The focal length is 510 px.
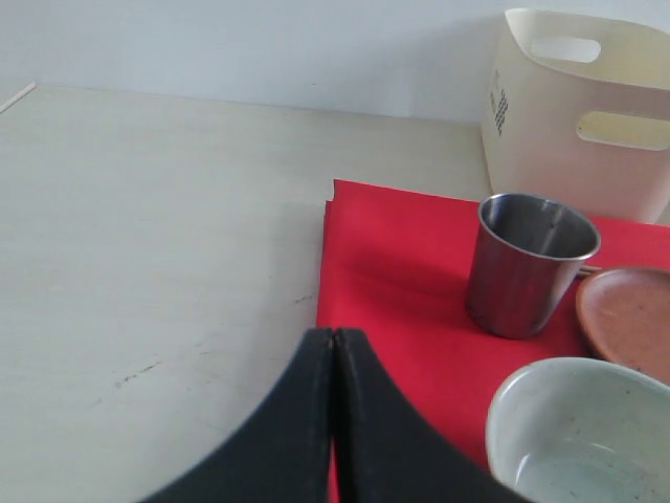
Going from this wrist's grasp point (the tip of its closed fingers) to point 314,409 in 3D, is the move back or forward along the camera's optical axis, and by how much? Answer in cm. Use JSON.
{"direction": "back", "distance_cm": 3.8}

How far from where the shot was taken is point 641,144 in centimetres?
57.1

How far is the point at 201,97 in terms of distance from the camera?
0.666m

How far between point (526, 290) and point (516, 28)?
1.282 feet

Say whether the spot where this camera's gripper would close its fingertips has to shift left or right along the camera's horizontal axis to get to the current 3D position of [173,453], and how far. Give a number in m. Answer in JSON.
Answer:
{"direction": "left", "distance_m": 0.088}

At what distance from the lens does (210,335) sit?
349mm

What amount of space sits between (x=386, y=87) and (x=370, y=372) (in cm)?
60.0

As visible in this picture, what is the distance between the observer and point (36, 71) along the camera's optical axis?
0.652 m

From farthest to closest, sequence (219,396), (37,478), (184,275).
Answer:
(184,275) > (219,396) > (37,478)

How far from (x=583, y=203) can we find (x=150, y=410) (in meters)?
0.396

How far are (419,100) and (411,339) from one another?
0.394 m

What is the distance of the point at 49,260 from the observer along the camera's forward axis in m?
0.397

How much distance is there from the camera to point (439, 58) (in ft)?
2.073

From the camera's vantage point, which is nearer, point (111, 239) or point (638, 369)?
point (638, 369)

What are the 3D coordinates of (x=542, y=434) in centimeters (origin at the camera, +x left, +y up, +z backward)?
(-11.5, -11.2, -28.4)

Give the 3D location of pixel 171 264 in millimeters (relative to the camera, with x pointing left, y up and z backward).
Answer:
(127, -28, -404)

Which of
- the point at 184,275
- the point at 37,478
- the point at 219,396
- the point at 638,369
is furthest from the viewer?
the point at 184,275

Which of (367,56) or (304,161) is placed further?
(367,56)

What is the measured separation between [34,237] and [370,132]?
1.240 feet

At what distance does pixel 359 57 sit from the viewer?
0.633m

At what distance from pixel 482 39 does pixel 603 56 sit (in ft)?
0.474

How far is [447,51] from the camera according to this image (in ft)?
2.059

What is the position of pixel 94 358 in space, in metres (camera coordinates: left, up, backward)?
(0.150, -0.082, -0.327)

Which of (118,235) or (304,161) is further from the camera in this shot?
(304,161)

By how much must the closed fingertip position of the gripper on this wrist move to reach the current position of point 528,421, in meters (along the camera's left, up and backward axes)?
(-0.102, -0.071, -0.156)

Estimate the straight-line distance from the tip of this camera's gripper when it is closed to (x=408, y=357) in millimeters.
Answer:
235

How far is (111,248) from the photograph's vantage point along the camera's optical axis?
1.357ft
